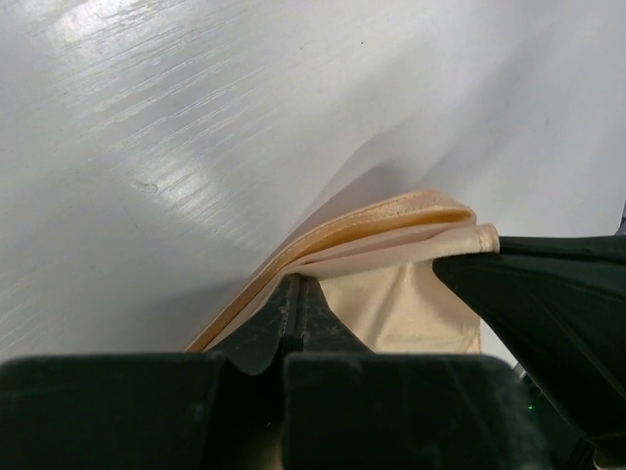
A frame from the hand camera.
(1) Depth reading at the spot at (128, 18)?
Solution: approximately 9.1 cm
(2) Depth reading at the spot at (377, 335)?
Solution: approximately 19.0 cm
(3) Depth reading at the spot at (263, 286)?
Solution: approximately 14.3 cm
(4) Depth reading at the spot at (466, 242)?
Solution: approximately 13.8 cm
